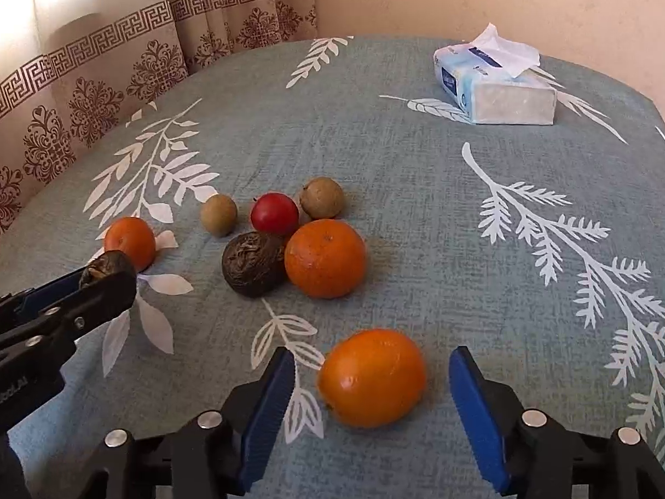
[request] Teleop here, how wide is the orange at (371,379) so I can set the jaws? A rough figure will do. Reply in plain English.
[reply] 4 centimeters
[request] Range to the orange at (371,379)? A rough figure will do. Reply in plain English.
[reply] Estimated at 11 centimeters.
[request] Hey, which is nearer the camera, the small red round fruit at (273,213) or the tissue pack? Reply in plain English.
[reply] The small red round fruit, it seems.
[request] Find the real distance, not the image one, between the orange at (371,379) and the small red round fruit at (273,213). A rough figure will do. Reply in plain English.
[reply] Roughly 12 centimeters.
